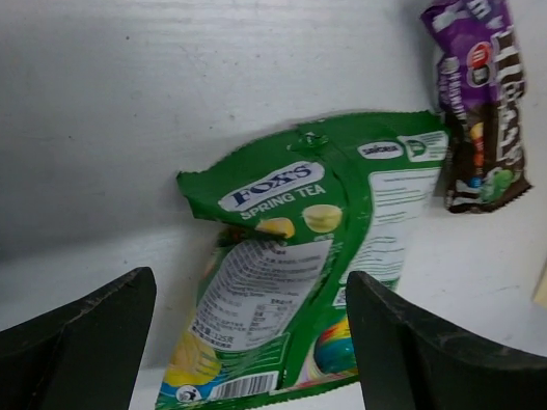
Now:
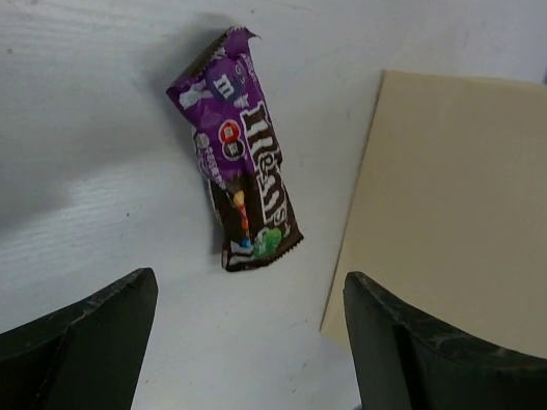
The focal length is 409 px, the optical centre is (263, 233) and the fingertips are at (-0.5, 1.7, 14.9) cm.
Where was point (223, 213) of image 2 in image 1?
[455, 148]
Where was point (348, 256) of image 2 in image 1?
out of view
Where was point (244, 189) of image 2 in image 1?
[484, 120]
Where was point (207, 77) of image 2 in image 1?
out of view
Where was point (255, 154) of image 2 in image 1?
[501, 82]
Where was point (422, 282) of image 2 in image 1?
out of view
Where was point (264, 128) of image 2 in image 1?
[513, 53]
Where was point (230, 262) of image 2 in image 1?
[454, 202]
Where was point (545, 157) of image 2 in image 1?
out of view
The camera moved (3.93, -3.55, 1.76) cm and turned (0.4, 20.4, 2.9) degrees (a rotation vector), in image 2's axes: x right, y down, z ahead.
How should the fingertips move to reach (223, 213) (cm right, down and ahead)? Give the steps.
Match in image 1: (455, 148)
Lens distortion: small
With the camera's turn undone = (455, 148) rotated by (-0.4, -20.4, -2.9) degrees = (293, 153)
Shift in x = 293 - 223 = 70 px
Pixels from centre = 293 - 263 = 30 px
Depth = (focal length * move right - pixels from centre * move ahead) / shift = (409 * 3.93 - 30 * 1.76) / 70 = (1607.37 - 52.8) / 70 = 1554.57 / 70 = 22.2 cm
Right of the camera = (x - centre x) * depth / focal length = (223 - 263) * 22.2 / 409 = -2.2 cm
Down from the camera = (y - centre y) * depth / focal length = (213 - 233) * 22.2 / 409 = -1.1 cm
From the fingertips = (right, down, depth) - fingertips = (-2.2, -1.1, 22.2) - (-0.5, 1.7, 14.9) = (-1.7, -2.8, 7.3) cm
Would the fingertips close on that exact spot? no
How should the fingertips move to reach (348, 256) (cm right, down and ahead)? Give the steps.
Match in image 1: out of view, so can't triangulate
Estimated depth ≈ 31.2 cm
Right of the camera = (x - centre x) * depth / focal length = (348 - 263) * 31.2 / 409 = 6.5 cm
Down from the camera = (y - centre y) * depth / focal length = (256 - 233) * 31.2 / 409 = 1.8 cm
From the fingertips = (right, down, depth) - fingertips = (6.5, 1.8, 31.2) - (-0.5, 1.7, 14.9) = (7.0, 0.1, 16.3) cm
Would the fingertips close on that exact spot? no
